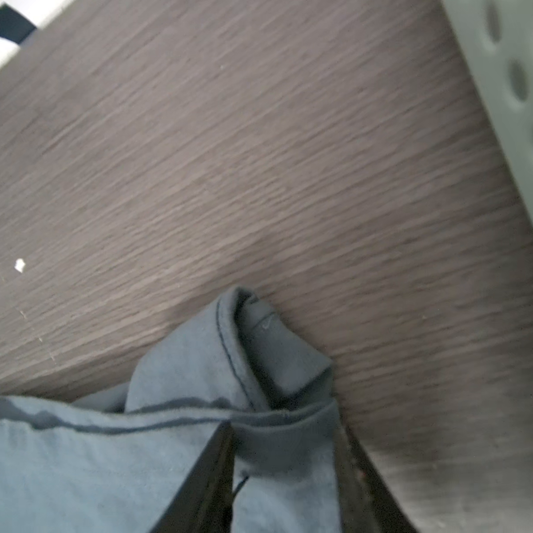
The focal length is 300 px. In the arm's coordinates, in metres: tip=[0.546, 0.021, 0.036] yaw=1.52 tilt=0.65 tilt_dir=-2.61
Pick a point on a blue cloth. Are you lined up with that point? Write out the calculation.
Blue cloth: pixel (59, 467)
Where the gripper would land if lowered straight down: (283, 439)
Error right in the image ≈ -0.105 m
Error up in the image ≈ -0.029 m
Image right, in the arm's axes = (cos(yaw), sin(yaw)) = (cos(1.52), sin(1.52)) = (0.051, 0.999)
Image up, in the arm's axes = (-sin(yaw), cos(yaw)) = (-0.999, 0.051)
Move = error right * image right + error up * image up = -0.105 * (0.051, 0.999) + (-0.029) * (-0.999, 0.051) = (0.024, -0.106) m
Target = tip + move = (0.546, 0.021) + (0.024, -0.106) = (0.570, -0.085) m
Distance to move = sqrt(0.024^2 + (-0.106)^2) = 0.109 m
Lined up (within 0.02 m)? 0.109 >= 0.02, so no
